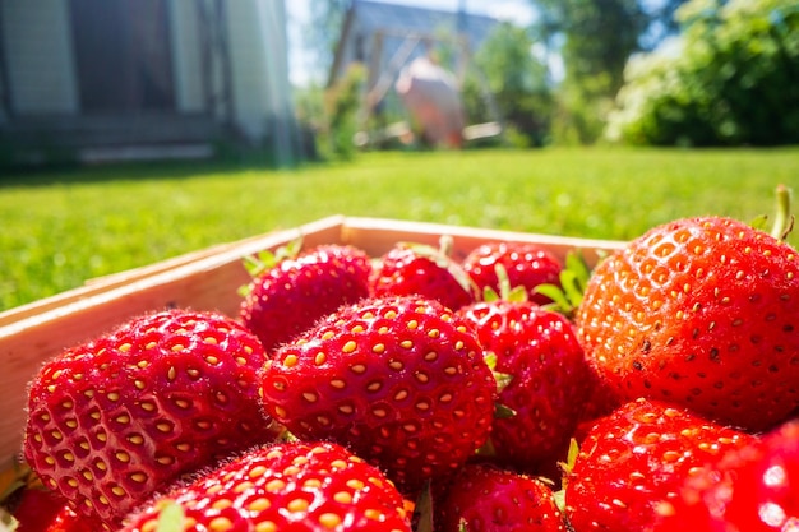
- distant one of the spot at pixel column 452, row 368, the spot at pixel column 546, row 426: the spot at pixel column 546, row 426
- depth reading for the strawberry calyx at column 566, row 473: 7in
- range the spot at pixel column 546, row 426 to the ripe red strawberry at column 388, row 385: 2in
- the strawberry calyx at column 566, row 473 / the spot at pixel column 452, row 368 distance: 1in
